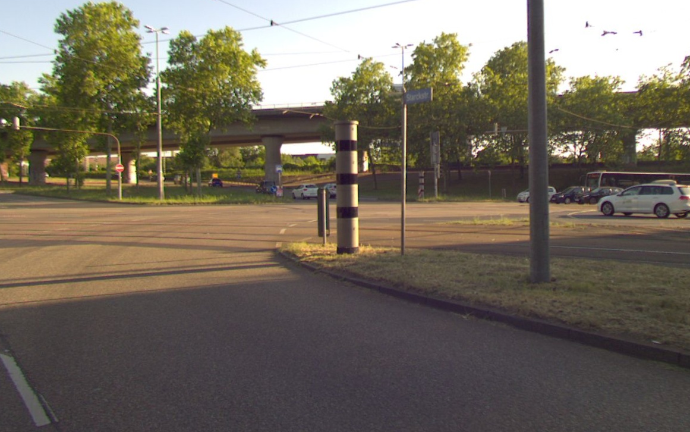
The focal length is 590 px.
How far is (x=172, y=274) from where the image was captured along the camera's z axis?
9.81 metres

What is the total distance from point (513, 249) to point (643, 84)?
70.7 meters

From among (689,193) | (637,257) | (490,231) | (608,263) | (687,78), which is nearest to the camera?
(608,263)

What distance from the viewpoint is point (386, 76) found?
7609 cm

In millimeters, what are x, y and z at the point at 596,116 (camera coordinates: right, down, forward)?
(28673, -10950, 64733)

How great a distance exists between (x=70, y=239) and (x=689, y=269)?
1514 centimetres

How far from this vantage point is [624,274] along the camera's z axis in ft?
23.5

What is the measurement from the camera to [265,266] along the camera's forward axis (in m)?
10.2

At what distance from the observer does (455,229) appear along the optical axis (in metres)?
16.5

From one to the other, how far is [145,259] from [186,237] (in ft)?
15.3

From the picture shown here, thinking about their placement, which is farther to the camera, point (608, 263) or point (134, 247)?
point (134, 247)

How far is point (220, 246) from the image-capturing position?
13.9 metres

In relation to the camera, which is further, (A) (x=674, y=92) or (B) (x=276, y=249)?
(A) (x=674, y=92)

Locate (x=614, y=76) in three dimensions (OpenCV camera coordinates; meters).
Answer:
(35.06, -17.56, 73.54)

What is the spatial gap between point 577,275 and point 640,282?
855 millimetres

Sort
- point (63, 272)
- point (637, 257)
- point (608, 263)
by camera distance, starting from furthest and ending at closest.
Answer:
point (63, 272) → point (637, 257) → point (608, 263)

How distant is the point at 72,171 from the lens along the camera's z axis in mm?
70075

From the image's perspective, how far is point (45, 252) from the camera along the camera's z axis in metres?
13.6

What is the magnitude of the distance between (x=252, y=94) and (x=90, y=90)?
1481cm

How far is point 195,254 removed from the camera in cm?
1224

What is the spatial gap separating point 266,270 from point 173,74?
169ft

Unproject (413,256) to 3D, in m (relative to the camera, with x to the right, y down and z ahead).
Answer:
(1.09, 0.61, 9.31)
